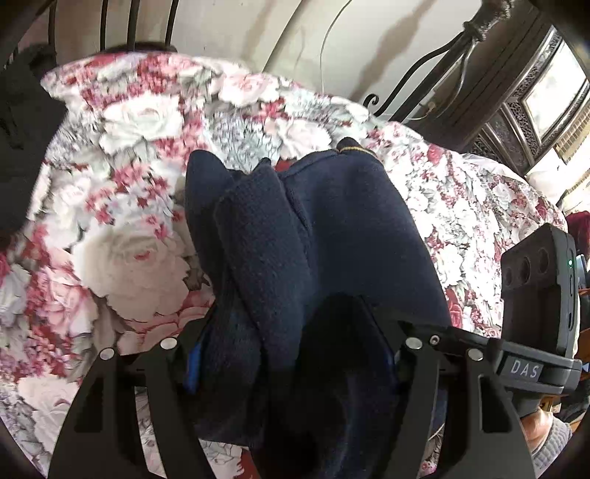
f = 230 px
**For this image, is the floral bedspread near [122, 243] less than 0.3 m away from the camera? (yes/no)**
yes

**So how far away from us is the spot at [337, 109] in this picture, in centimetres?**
27.4 cm

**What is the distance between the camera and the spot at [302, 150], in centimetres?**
23.4 cm

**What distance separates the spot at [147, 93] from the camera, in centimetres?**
17.2 cm

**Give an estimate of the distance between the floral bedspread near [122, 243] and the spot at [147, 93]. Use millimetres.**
173 mm

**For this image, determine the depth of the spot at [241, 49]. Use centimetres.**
47.5 cm

